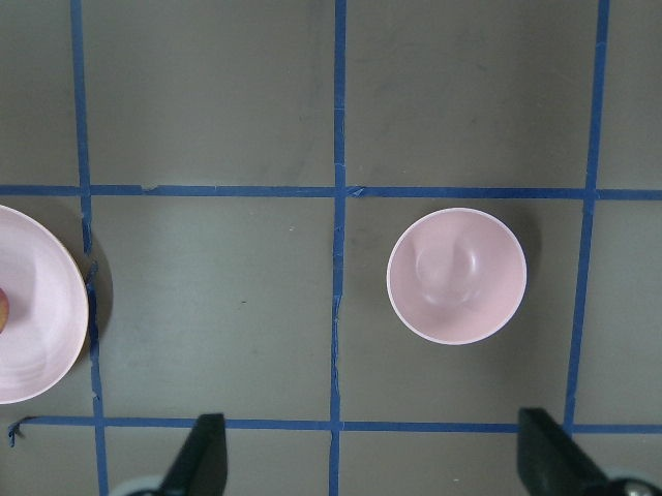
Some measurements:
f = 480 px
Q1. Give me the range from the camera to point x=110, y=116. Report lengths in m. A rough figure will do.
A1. about 0.44 meters

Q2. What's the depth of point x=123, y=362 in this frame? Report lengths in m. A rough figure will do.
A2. about 0.48 meters

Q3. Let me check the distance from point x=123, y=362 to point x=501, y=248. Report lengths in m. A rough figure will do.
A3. about 0.38 meters

